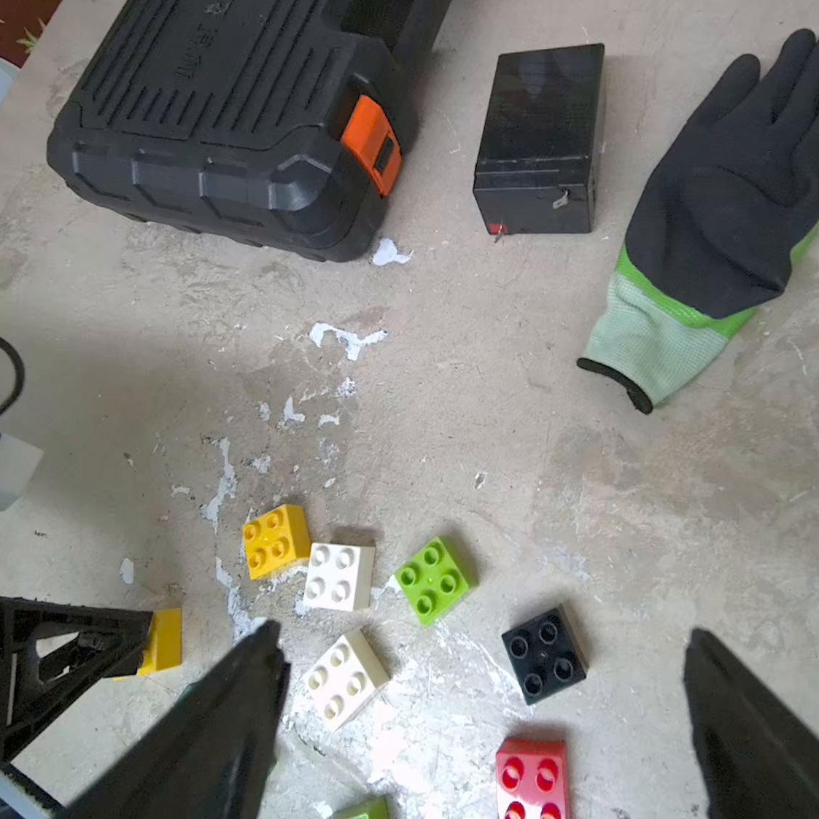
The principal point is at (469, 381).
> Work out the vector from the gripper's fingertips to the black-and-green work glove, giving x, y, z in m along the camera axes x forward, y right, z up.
[0.187, 0.159, 0.161]
